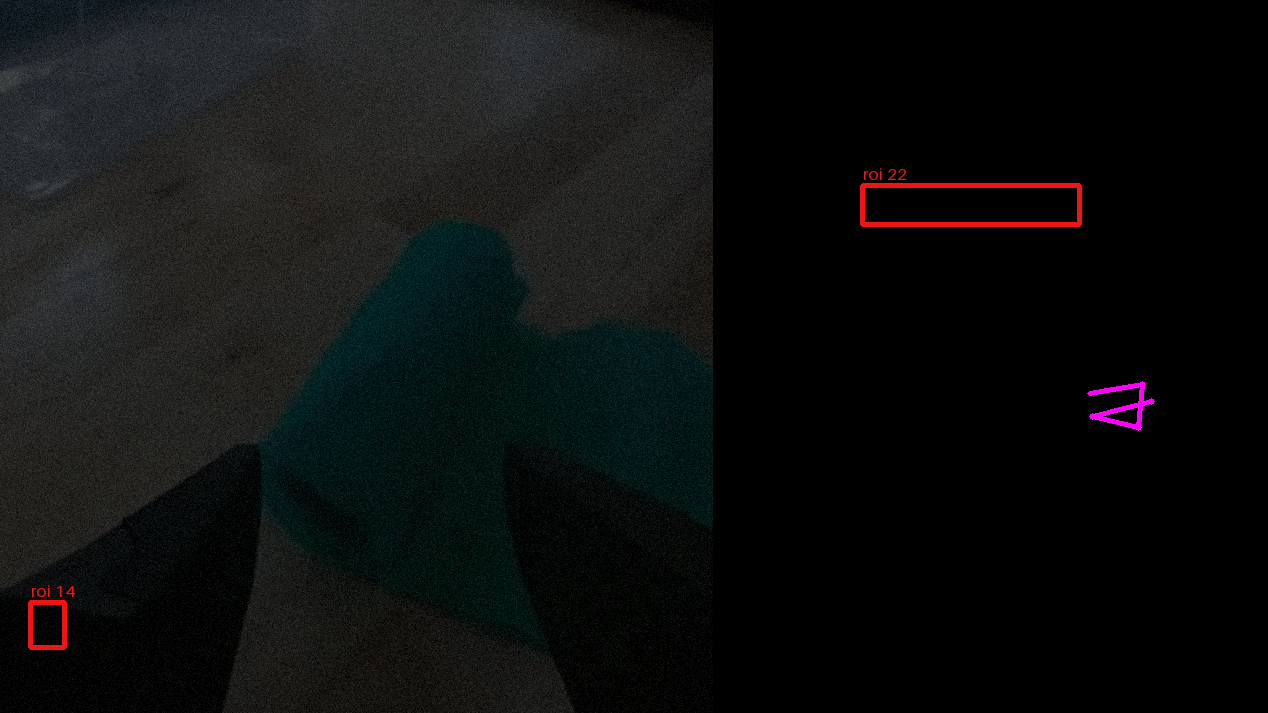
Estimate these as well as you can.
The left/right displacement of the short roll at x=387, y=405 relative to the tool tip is 6 mm right.
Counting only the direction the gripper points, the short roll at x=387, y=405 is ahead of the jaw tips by 36 mm.
